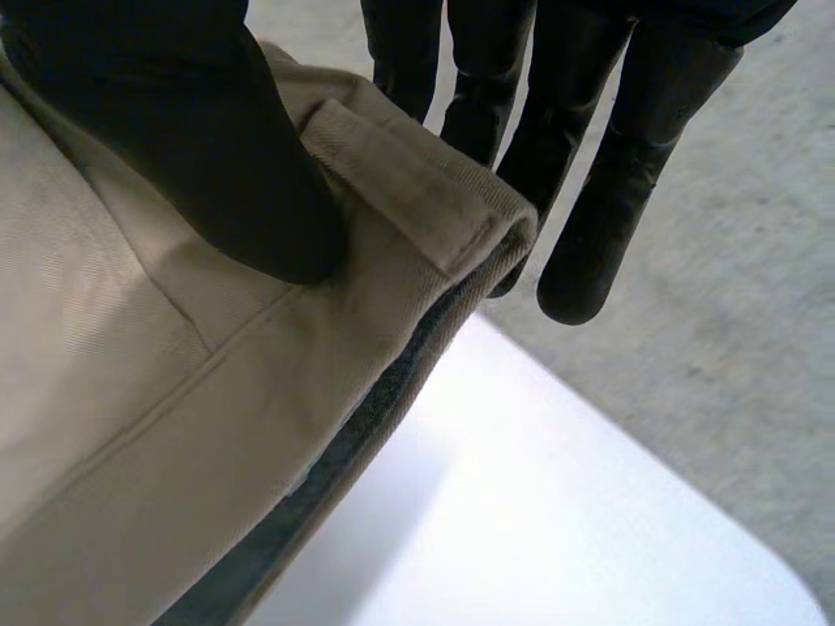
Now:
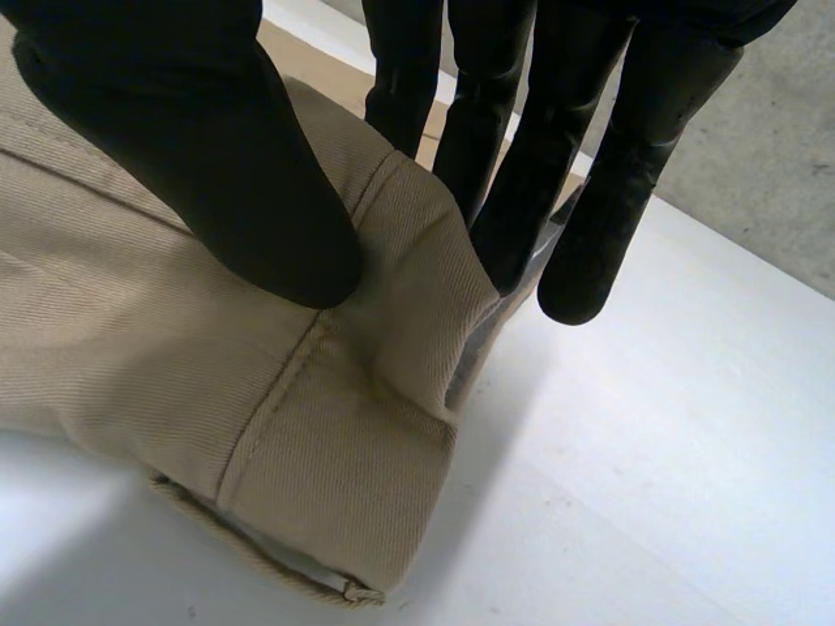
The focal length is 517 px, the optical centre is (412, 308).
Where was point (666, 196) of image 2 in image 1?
[558, 372]
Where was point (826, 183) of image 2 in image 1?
[699, 386]
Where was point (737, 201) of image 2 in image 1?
[622, 388]
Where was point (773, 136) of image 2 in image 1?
[654, 335]
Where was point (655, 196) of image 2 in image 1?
[548, 370]
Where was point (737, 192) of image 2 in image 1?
[622, 380]
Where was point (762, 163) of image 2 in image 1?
[645, 358]
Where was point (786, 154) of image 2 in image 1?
[665, 353]
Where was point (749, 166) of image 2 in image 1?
[633, 358]
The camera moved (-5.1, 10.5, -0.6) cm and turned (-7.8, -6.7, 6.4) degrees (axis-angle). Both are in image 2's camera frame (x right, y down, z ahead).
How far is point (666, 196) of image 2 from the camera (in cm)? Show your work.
In image 1: (558, 372)
Lens distortion: small
Corrected for the turn = (558, 372) rotated by (7.8, 6.7, -6.4) degrees = (627, 282)
Shift in y = 282 − 196 = 86 px
Pixels from centre = 282 − 308 = -26 px
Depth = (focal length × move down − pixels from centre × move ahead) ÷ shift = (517 × 10.5 − (-26) × (-0.6)) ÷ 86 = (5428.5 − 15.6) ÷ 86 = 5412.9 ÷ 86 = 62.9 cm
